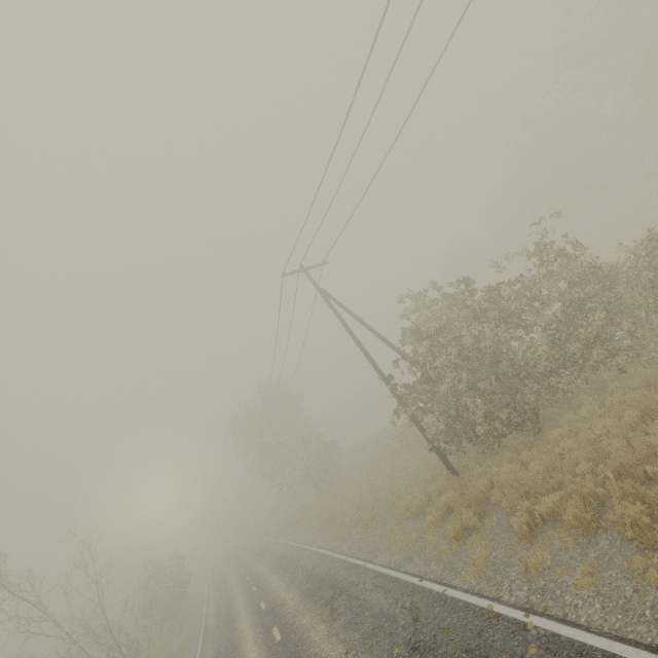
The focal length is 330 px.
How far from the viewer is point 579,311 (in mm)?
11430

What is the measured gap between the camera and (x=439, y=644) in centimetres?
643

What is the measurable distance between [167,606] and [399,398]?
3191 cm

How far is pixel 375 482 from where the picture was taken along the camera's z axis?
22.2 meters

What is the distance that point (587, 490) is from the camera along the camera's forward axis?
23.6 ft

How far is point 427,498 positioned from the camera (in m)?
13.5

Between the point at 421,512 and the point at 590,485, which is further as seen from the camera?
the point at 421,512

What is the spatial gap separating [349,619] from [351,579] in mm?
2508

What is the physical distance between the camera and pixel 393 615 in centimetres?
827

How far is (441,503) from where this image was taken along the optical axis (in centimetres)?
1185

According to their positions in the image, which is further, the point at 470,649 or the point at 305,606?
the point at 305,606

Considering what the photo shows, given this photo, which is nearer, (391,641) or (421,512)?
(391,641)

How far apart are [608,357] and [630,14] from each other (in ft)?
96.0

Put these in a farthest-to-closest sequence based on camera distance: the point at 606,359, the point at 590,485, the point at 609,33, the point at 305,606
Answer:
the point at 609,33, the point at 305,606, the point at 606,359, the point at 590,485

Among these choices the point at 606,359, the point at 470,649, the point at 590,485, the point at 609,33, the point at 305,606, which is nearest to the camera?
the point at 470,649

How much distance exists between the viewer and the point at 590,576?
5.64 metres

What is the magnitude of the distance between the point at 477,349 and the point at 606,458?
5.43 m

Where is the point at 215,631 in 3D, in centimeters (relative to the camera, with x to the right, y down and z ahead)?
(-632, 1684, 1830)

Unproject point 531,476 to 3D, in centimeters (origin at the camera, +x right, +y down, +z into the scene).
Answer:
(568, 414, 924)
